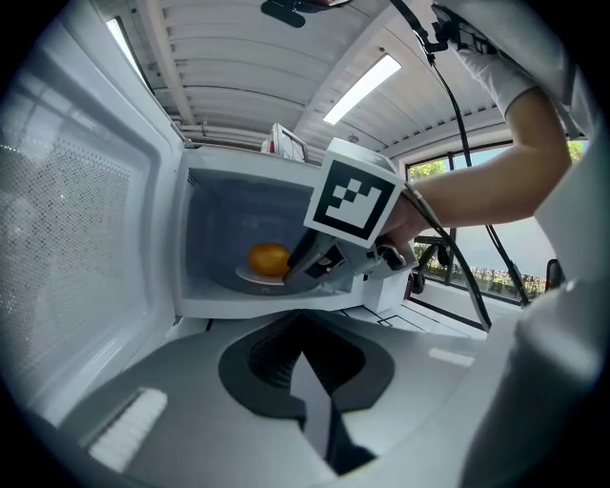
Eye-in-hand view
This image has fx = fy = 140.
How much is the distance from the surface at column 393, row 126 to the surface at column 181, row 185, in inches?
~117.2 in.
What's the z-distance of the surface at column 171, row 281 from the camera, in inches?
~5.7 in.
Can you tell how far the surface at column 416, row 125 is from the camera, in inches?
~62.7 in.
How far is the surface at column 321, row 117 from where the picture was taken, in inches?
~76.1 in.
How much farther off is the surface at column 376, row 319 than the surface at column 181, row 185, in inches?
~3.8 in.
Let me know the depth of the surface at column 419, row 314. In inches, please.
~10.4 in.
